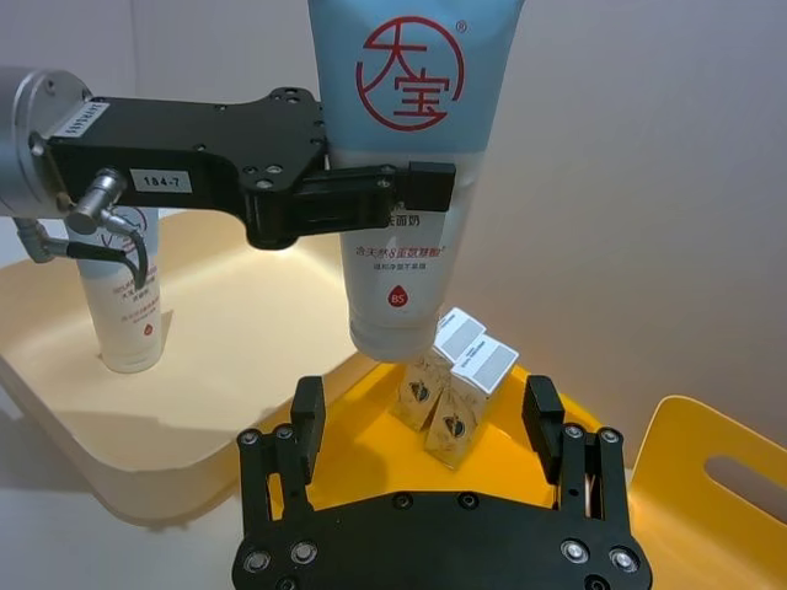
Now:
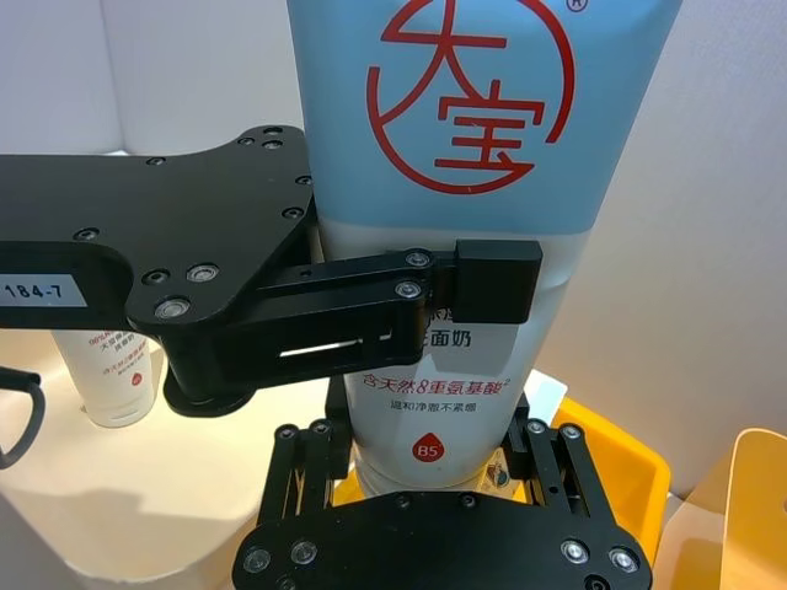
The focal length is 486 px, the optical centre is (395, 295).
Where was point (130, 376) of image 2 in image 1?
[143, 326]
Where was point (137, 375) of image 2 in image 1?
[148, 326]
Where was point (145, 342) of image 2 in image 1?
[157, 298]
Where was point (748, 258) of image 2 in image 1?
[674, 247]
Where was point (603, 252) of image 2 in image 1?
[557, 241]
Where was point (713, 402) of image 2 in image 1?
[649, 376]
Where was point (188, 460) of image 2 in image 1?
[188, 404]
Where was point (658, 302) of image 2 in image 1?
[603, 286]
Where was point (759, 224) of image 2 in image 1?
[681, 217]
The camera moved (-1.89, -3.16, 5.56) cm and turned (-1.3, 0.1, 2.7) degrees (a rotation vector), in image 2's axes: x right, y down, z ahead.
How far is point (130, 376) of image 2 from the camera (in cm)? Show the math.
Same point in image 1: (143, 326)
Lens distortion: small
Without the rotation = (143, 326) rotated by (1.3, -0.1, -2.7) degrees = (144, 327)
Disparity in y = 327 - 376 = -49 px
Pixels from centre = 327 - 295 = 32 px
Depth = (focal length × move down - pixels from centre × move ahead) / disparity = (486 × (-3.16) - 32 × 5.56) / (-49) = (-1535.76 - 177.92) / (-49) = -1713.68 / (-49) = 35.0 cm
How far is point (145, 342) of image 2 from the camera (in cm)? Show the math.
Same point in image 1: (157, 298)
Lens distortion: small
Without the rotation = (157, 298) rotated by (1.3, -0.1, -2.7) degrees = (156, 298)
Disparity in y = 298 - 342 = -44 px
Pixels from centre = 298 - 295 = 3 px
Depth = (focal length × move down - pixels from centre × move ahead) / disparity = (486 × (-3.16) - 3 × 5.56) / (-44) = (-1535.76 - 16.68) / (-44) = -1552.44 / (-44) = 35.3 cm
